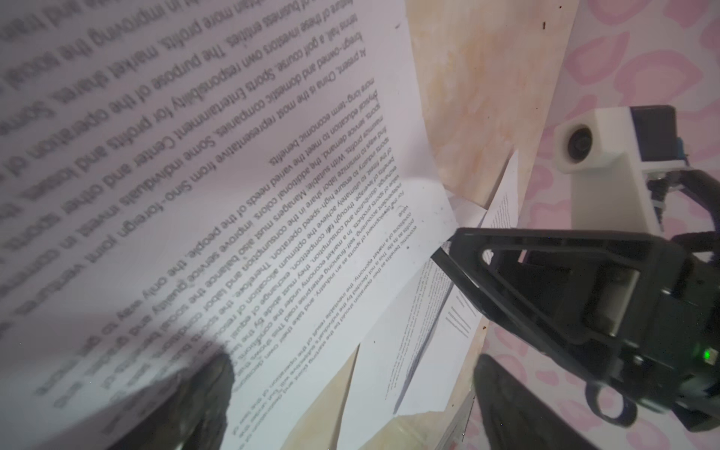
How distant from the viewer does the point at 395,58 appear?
0.12 meters

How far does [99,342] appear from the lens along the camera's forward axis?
0.07 meters

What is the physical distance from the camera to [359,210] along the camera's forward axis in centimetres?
12.7

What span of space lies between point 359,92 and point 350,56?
13 mm

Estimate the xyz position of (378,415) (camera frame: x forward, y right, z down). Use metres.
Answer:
(0.215, 0.025, 0.153)

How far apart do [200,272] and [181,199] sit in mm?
23

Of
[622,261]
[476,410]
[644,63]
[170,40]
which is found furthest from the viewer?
[476,410]

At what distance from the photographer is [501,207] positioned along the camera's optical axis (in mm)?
318

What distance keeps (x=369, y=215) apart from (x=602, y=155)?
0.13 metres

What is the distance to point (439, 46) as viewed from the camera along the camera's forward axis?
0.461 feet

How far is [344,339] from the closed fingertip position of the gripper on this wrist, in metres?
0.06

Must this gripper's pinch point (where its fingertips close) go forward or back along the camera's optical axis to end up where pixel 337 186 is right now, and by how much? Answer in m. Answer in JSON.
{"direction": "forward", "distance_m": 0.019}

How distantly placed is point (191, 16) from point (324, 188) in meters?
0.06

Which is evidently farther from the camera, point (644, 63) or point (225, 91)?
point (644, 63)

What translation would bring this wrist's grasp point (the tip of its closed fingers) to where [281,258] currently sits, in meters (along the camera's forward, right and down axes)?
(0.008, -0.027, -0.038)

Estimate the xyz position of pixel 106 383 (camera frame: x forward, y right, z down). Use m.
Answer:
(0.071, -0.069, 0.042)

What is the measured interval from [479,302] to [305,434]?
0.14m

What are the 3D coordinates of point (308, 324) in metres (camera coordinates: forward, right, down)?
(0.123, -0.021, 0.045)

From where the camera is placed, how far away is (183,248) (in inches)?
2.98

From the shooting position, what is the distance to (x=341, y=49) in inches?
3.79

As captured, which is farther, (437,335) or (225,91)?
(437,335)

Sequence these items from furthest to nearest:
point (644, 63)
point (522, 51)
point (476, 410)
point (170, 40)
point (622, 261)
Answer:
point (476, 410), point (644, 63), point (522, 51), point (622, 261), point (170, 40)

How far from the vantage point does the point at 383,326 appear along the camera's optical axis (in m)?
0.18

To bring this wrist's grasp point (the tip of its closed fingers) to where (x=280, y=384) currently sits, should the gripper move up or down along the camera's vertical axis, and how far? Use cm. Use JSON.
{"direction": "down", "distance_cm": 2.1}

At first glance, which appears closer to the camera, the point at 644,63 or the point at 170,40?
the point at 170,40

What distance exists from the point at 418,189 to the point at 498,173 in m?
0.17

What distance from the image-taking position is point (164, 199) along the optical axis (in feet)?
0.23
